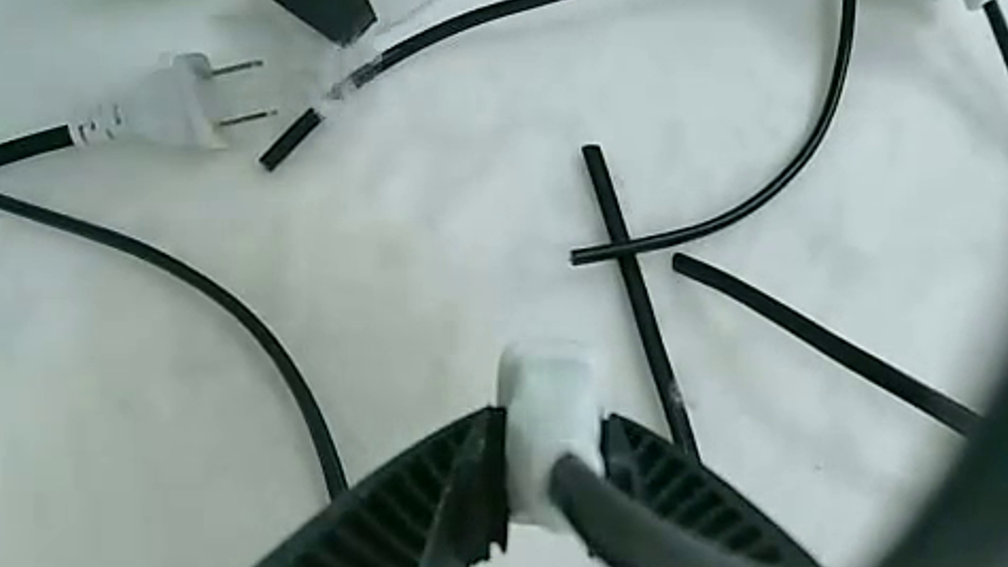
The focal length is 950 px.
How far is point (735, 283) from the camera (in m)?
0.224
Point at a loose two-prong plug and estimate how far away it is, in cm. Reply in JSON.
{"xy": [164, 105], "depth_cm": 24.2}
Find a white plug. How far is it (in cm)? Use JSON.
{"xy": [540, 398], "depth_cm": 12.4}
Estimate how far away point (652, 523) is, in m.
0.098
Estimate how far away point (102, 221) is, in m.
0.235
